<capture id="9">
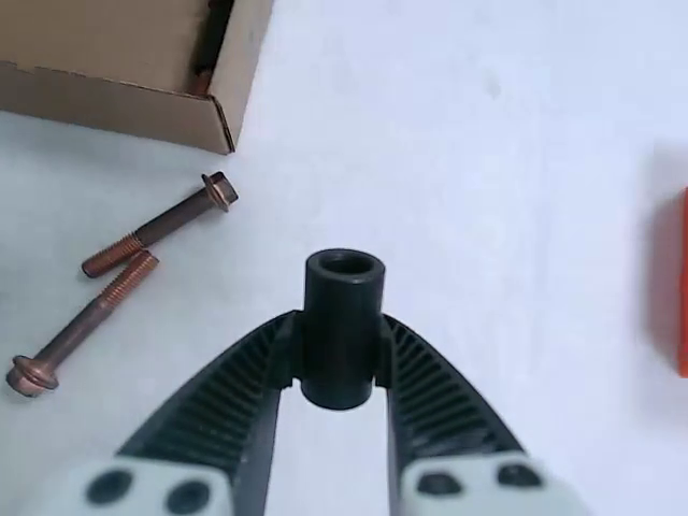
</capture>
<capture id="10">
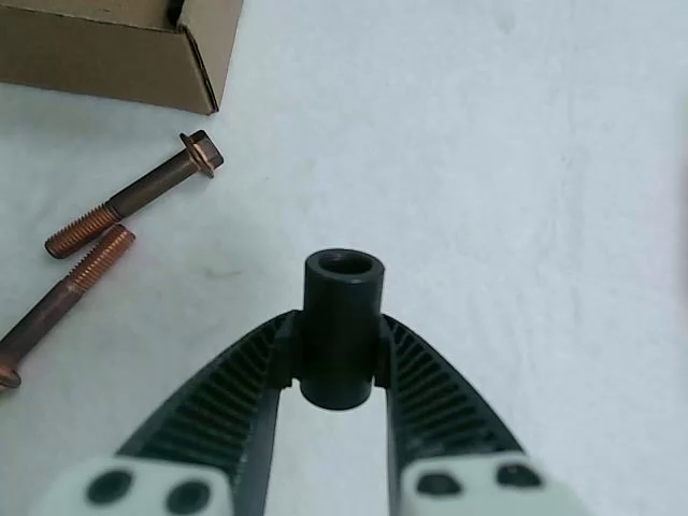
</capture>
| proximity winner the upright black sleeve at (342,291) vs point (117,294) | The upright black sleeve at (342,291) |
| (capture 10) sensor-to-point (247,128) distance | 0.210 metres |
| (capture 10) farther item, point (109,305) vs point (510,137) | Point (510,137) |
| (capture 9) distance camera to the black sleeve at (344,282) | 0.115 metres |
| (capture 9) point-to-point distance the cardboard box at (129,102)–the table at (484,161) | 0.167 metres |
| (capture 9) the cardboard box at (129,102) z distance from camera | 0.202 metres |
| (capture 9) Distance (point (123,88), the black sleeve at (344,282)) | 0.138 metres |
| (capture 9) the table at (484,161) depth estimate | 0.248 metres |
